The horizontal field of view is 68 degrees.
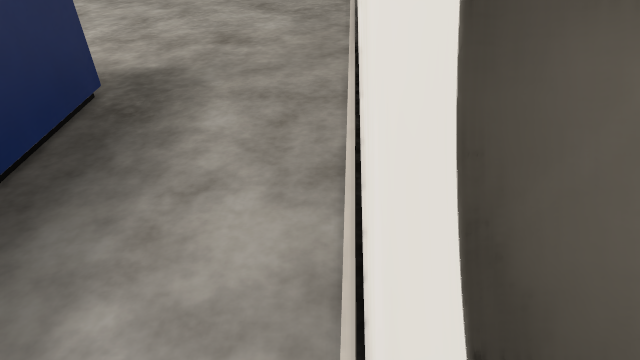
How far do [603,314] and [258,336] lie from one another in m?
1.038

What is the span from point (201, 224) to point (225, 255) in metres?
0.185

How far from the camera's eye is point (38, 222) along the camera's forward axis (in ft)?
5.257

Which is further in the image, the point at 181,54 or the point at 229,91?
the point at 181,54

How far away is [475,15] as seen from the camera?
421 mm

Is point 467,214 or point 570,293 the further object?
point 467,214

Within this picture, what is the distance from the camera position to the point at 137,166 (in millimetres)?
1872

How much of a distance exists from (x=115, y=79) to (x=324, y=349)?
2194 millimetres

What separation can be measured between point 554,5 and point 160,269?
1.312 metres

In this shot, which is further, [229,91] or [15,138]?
[229,91]

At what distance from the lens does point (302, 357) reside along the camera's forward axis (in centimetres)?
109.9

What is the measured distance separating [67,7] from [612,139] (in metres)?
2.537

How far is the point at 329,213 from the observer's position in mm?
1545

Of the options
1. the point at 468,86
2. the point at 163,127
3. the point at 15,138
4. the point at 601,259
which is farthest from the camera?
the point at 163,127

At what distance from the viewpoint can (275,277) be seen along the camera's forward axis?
1.319 meters

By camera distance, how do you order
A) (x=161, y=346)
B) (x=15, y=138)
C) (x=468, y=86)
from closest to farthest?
(x=468, y=86), (x=161, y=346), (x=15, y=138)

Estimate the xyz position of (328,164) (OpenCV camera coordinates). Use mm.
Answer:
(32, -58, 1797)

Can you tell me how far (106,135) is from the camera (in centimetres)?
211.7

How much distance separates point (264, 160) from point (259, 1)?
105.04 inches

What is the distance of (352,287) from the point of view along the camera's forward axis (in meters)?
1.109

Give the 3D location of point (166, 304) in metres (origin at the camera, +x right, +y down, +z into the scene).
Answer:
(-0.405, 0.329, 1.261)

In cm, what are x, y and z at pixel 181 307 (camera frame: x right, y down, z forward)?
(-36.2, 33.3, 124.9)

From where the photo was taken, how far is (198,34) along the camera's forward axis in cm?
335.3
